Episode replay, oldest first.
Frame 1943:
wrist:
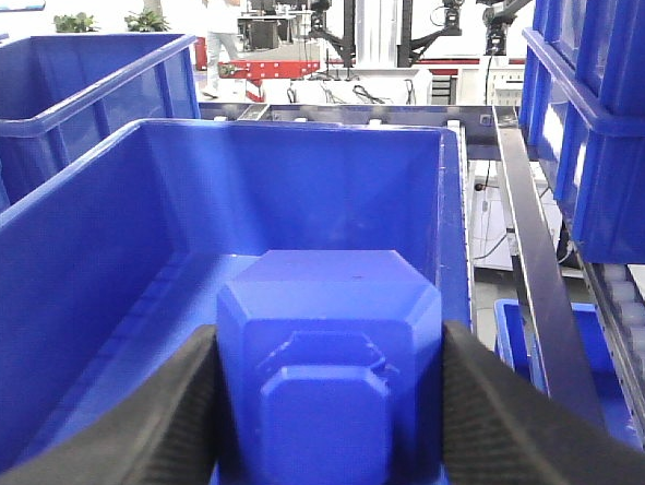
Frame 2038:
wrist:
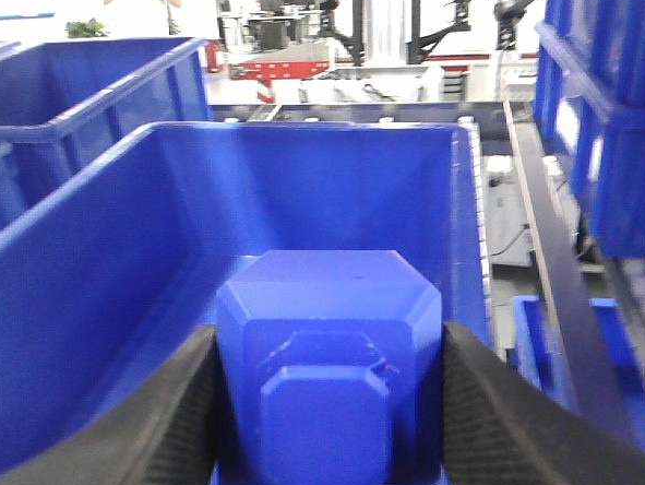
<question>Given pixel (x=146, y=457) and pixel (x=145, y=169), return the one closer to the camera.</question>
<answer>Pixel (x=146, y=457)</answer>
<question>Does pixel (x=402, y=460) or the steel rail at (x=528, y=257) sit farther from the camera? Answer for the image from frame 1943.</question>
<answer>The steel rail at (x=528, y=257)</answer>
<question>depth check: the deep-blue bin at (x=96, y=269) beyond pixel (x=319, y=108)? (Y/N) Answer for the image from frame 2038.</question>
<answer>N</answer>
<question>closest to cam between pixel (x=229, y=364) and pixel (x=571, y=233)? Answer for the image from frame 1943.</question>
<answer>Pixel (x=229, y=364)</answer>
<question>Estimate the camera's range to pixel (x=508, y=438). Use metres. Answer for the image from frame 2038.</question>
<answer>Roughly 0.078 m</answer>
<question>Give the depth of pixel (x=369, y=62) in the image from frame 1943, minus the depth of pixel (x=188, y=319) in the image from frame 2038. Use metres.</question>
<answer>1.630 m</answer>
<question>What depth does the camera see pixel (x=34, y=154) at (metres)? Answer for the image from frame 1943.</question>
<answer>Roughly 0.631 m</answer>
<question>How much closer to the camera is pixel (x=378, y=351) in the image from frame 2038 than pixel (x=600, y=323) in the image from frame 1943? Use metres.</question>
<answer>0.491 m</answer>
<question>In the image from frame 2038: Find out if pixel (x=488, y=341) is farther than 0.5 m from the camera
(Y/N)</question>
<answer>N</answer>
